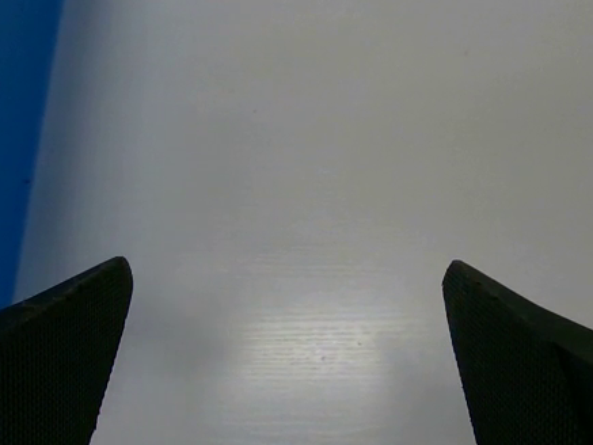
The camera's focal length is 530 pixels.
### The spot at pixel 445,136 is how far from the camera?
I'd say 38.4 cm.

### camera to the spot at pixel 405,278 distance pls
About 36.8 cm from the camera.

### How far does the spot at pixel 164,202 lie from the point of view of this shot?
It's roughly 44.2 cm from the lens.

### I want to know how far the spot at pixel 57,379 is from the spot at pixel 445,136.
They're about 33.0 cm apart.

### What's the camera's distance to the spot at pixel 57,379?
Its depth is about 10.9 cm.

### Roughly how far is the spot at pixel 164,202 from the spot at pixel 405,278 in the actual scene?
Close to 20.6 cm.

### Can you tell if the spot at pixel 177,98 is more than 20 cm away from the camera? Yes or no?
Yes

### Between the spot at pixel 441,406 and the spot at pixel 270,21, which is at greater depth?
Probably the spot at pixel 270,21.

